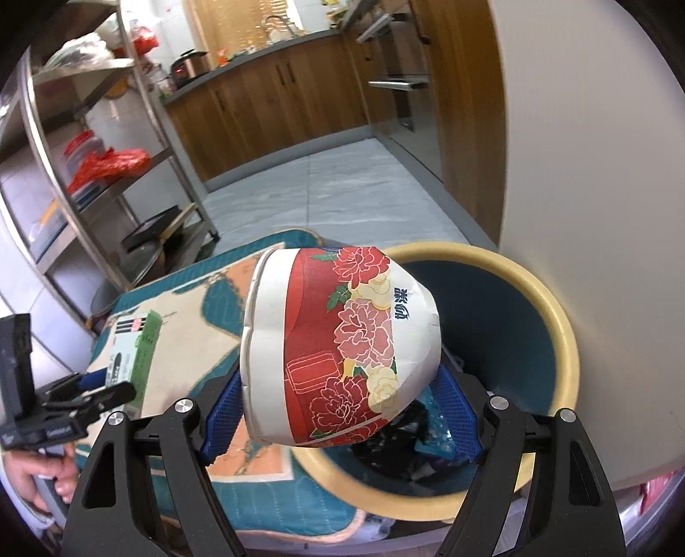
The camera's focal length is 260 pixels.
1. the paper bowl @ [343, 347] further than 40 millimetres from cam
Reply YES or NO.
YES
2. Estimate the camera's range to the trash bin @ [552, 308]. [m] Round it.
0.17 metres
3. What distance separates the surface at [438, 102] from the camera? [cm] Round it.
49 centimetres
